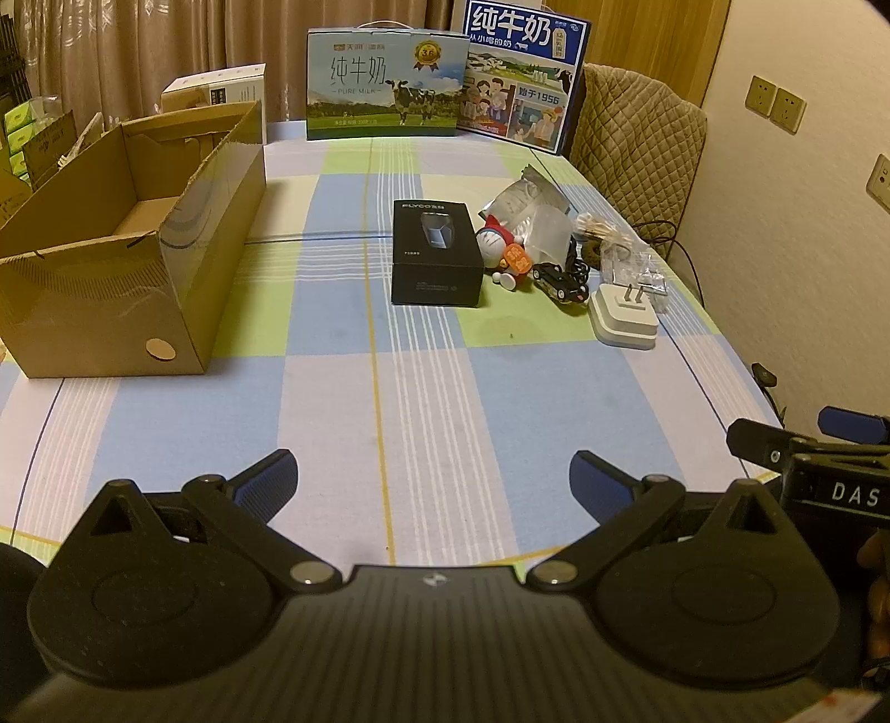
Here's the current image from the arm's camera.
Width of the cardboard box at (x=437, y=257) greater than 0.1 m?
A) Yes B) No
B

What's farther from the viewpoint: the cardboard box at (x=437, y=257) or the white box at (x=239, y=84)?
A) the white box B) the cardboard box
A

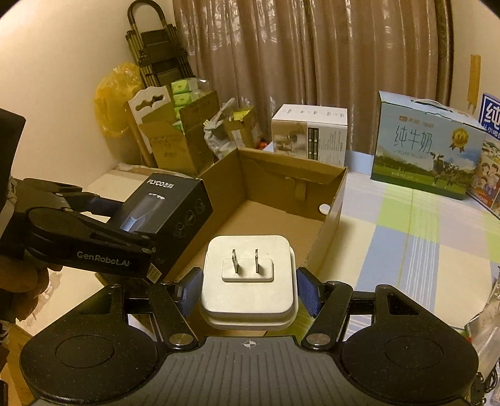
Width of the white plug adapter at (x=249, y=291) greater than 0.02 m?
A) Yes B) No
A

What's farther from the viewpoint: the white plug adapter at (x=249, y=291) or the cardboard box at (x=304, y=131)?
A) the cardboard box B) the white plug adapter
A

